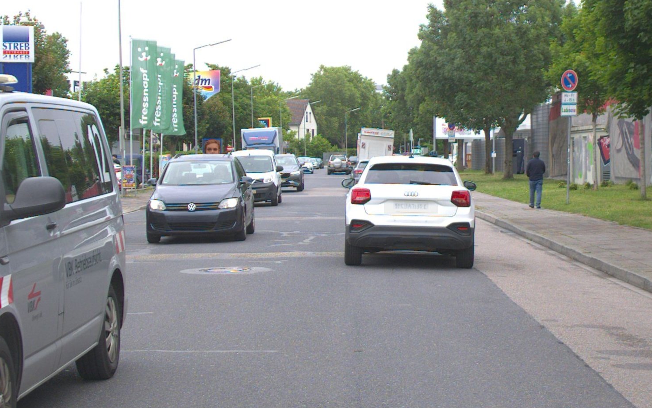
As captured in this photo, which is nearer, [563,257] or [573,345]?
[573,345]

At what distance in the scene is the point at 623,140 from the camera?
218 ft

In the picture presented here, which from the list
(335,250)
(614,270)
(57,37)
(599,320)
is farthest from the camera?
(57,37)

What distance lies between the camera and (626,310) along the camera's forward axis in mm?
15906

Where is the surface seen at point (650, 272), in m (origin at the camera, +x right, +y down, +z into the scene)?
(4.26, 0.89, 19.85)

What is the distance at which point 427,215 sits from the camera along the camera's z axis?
19.7 metres

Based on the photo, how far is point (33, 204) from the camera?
8.15 meters

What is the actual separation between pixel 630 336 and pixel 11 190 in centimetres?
742

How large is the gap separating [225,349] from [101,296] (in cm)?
270

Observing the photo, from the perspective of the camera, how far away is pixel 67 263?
860 cm

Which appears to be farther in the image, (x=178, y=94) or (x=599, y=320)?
(x=178, y=94)

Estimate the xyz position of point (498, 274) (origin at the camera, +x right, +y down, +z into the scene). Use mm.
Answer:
(2286, 924, 20056)

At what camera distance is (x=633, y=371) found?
36.9 feet

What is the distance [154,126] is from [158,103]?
108cm

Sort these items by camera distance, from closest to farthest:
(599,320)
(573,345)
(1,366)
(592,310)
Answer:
(1,366) < (573,345) < (599,320) < (592,310)

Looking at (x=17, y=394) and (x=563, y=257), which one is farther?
(x=563, y=257)

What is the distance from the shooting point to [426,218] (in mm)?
19743

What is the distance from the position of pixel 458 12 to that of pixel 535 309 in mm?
62538

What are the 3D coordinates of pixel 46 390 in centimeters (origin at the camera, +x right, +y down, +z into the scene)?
(-151, 100, 820)

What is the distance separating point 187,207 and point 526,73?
158 feet

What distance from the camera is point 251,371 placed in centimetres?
1080

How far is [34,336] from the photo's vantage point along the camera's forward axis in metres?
8.03

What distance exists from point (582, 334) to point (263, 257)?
10.1 m
